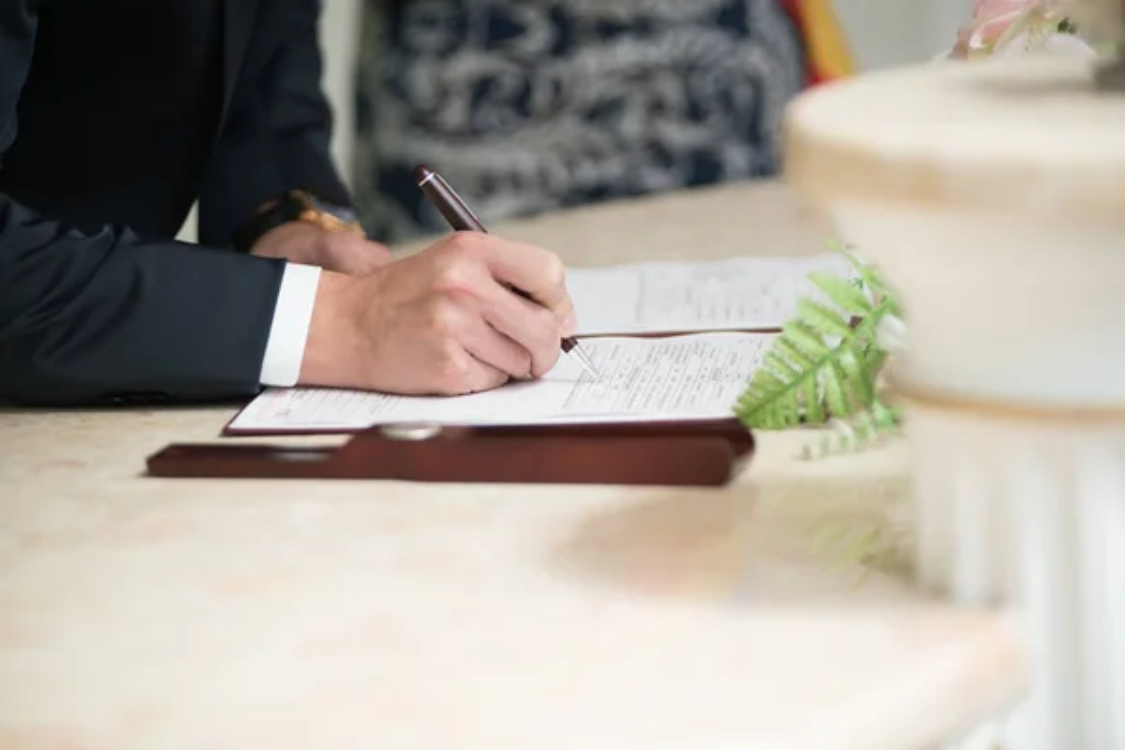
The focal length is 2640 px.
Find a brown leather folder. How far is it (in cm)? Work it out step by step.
Position in the image: (486, 452)
Endpoints: (149, 464), (750, 452)
Size in pixels = √((750 - 149)² + (464 - 452)²) = 601 px
True size ≈ 24.8 cm
Distance = focal length · true size / size in pixels = 2640 · 24.8 / 601 = 108.9 cm
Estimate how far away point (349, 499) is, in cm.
107.1
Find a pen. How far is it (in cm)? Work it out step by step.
Position in the image: (473, 224)
Endpoints: (417, 167), (597, 375)
Size in pixels = √((597 - 417)² + (375 - 167)²) = 275 px
True size ≈ 13.3 cm
Distance = focal length · true size / size in pixels = 2640 · 13.3 / 275 = 127.7 cm
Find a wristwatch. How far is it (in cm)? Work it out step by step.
Position in the image: (295, 212)
Endpoints: (235, 231), (353, 210)
Size in pixels = √((353 - 235)² + (231 - 210)²) = 120 px
True size ≈ 6.9 cm
Distance = focal length · true size / size in pixels = 2640 · 6.9 / 120 = 151.8 cm
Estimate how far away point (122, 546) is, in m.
1.037
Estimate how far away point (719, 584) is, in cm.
95.9
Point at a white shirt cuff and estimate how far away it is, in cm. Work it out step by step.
Position in the image: (291, 325)
Endpoints: (276, 385), (304, 267)
Size in pixels = √((304 - 276)² + (385 - 267)²) = 121 px
True size ≈ 5.7 cm
Distance = focal length · true size / size in pixels = 2640 · 5.7 / 121 = 124.4 cm
